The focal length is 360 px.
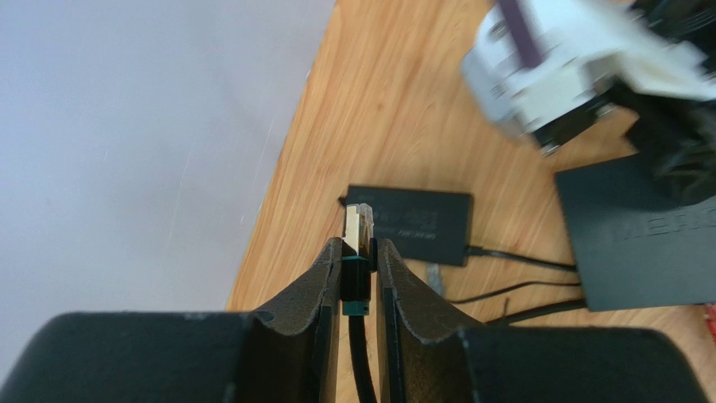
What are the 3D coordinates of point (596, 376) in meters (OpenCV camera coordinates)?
(0.020, 0.014, 0.030)

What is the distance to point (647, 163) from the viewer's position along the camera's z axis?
5.42 inches

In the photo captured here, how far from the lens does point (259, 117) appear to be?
0.370 meters

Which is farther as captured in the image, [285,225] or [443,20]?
[285,225]

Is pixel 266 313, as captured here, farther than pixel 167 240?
No

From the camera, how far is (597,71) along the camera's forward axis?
10.8cm

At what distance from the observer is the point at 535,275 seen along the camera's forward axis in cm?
28.5

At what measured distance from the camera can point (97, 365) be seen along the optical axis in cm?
3.0

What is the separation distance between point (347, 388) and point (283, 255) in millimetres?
148

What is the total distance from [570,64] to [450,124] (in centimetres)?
22.2

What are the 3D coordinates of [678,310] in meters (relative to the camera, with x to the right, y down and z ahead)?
(0.215, 0.072, 0.245)

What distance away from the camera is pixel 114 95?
26.8 cm

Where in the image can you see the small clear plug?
[358, 220]

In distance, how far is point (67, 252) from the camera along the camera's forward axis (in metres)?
0.279

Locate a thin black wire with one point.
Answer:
(362, 370)

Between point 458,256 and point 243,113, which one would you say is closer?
point 458,256

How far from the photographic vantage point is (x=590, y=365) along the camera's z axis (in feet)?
0.100

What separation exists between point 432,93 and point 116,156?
0.891 ft

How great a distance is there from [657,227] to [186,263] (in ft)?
1.278
